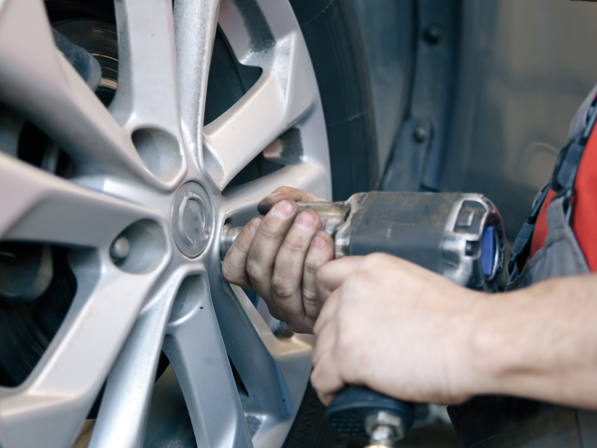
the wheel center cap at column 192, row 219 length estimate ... 6 cm
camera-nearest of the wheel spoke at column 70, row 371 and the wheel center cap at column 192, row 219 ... the wheel spoke
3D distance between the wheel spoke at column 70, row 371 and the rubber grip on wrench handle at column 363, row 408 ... 19 cm
